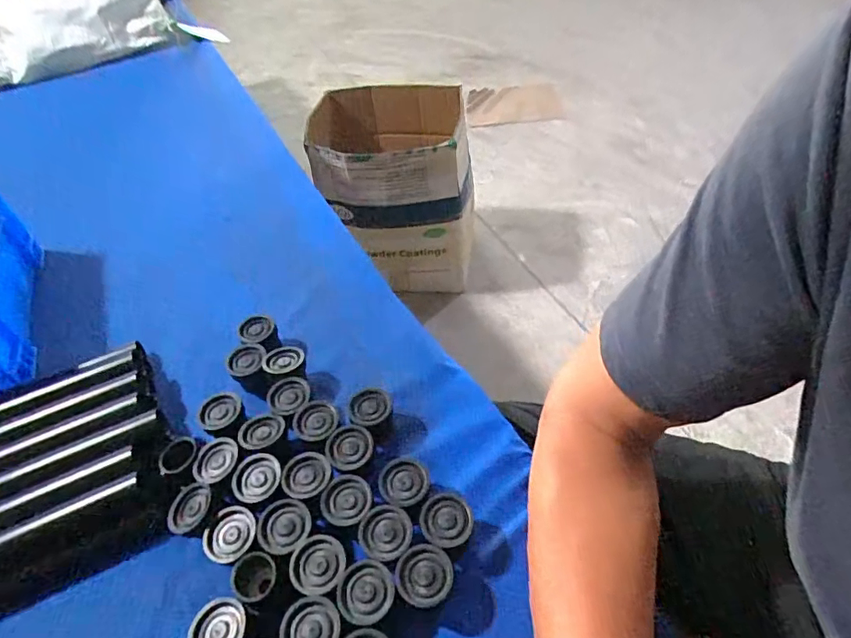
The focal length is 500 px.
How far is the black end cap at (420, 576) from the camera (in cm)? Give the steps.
Opposite edges: (424, 543), (424, 609)
Physical span ~ 4.2 cm
Apparent span = 609 - 543 = 66 px
Distance = focal length * physical span / apparent span = 500 * 4.2 / 66 = 31.8 cm
